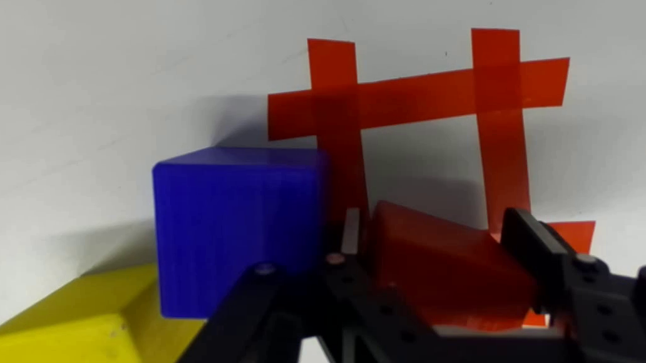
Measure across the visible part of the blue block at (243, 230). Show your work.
Real size ≈ 5.1 cm
Edges: (156, 235), (323, 226)
Apparent size = sqrt((323 - 156)^2 + (235 - 226)^2) = 167 px
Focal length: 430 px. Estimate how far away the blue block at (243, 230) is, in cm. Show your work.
Depth = focal length * real size / apparent size = 430 * 5.1 / 167 = 13.1 cm
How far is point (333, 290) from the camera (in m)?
0.107
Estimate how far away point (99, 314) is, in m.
0.136
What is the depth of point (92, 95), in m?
0.171
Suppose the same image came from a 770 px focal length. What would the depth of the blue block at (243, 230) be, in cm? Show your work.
Depth = focal length * real size / apparent size = 770 * 5.1 / 167 = 23.5 cm
